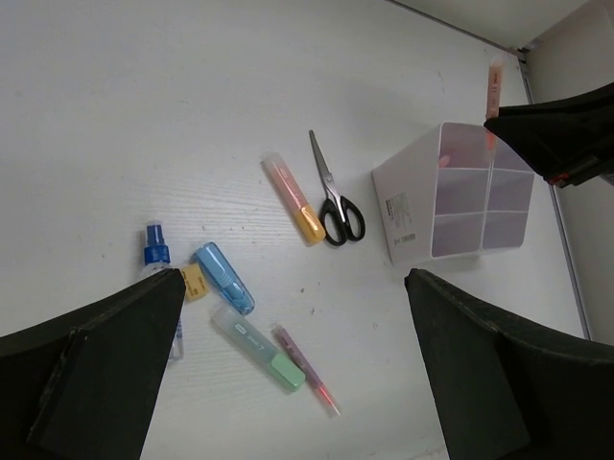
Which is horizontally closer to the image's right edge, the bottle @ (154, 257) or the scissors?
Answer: the scissors
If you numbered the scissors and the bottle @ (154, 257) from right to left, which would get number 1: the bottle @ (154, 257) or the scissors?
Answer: the scissors
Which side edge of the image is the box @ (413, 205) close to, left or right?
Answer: right
